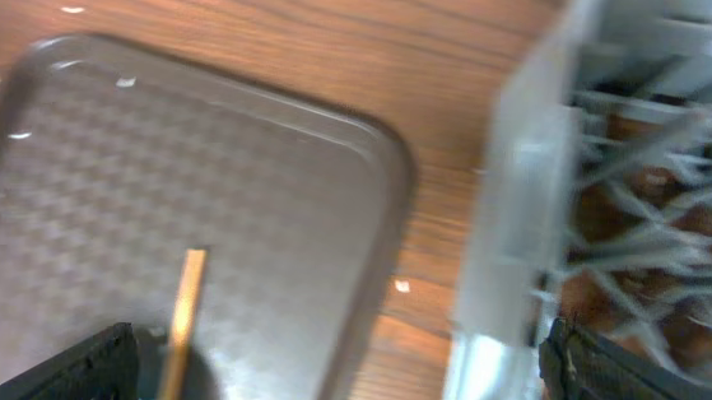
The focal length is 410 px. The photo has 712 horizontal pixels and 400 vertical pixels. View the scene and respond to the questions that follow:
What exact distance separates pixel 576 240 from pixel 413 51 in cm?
15.5

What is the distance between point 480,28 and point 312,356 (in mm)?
238

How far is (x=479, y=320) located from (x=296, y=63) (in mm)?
201

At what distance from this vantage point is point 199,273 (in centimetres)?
25.7

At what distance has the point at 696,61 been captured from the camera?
21.3cm

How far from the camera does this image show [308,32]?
28.8cm

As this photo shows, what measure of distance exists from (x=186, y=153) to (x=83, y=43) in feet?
0.408

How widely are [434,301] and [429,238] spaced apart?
0.124ft

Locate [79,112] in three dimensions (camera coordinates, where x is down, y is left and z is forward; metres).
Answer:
(-0.062, 0.197, 0.284)

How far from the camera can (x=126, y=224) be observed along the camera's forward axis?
265 mm

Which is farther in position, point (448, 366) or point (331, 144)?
point (331, 144)

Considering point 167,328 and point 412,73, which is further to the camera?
point 412,73

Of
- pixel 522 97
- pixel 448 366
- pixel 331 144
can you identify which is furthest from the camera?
pixel 331 144

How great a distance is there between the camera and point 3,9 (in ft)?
1.013

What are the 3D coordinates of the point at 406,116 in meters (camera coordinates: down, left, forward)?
(-0.054, -0.033, 0.273)

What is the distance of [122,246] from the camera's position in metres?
0.263

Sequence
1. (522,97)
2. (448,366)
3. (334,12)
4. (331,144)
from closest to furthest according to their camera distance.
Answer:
(522,97), (448,366), (331,144), (334,12)

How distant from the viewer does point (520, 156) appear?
0.198 meters

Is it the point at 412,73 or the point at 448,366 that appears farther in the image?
the point at 412,73

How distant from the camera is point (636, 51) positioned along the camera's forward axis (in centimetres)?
21.3

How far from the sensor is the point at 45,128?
28.2 centimetres

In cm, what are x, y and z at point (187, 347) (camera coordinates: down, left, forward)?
(9.1, 10.4, 24.8)

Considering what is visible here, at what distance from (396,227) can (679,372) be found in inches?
6.63
